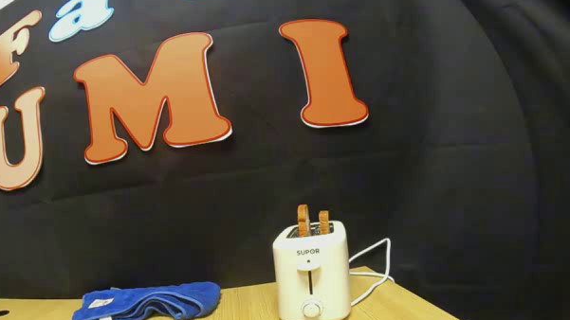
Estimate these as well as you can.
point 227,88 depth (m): 0.653
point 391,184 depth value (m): 0.638
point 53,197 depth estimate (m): 0.603
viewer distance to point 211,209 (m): 0.637
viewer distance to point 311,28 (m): 0.663
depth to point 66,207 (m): 0.605
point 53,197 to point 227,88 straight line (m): 0.539
